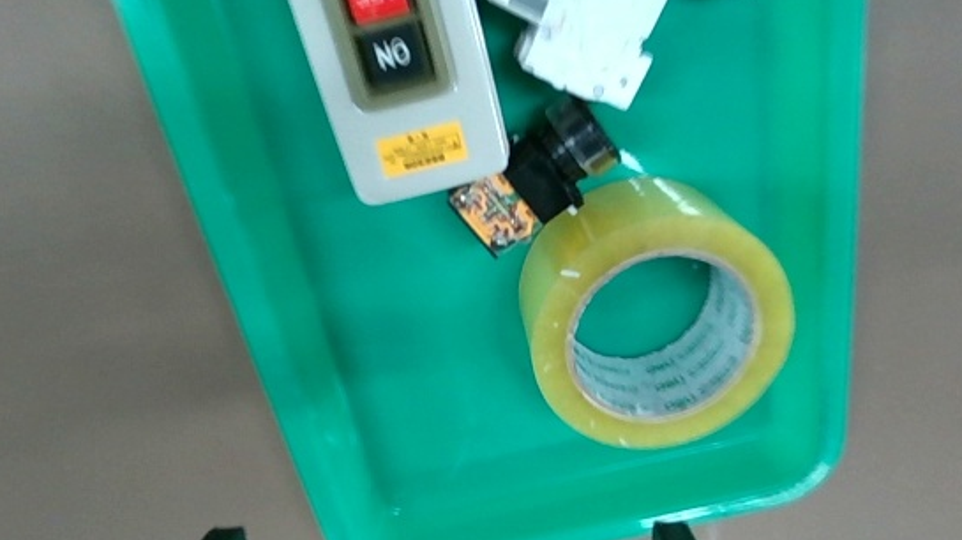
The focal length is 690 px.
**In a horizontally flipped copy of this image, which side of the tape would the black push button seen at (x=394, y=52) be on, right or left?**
right

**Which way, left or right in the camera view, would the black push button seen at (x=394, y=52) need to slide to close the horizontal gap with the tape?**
right

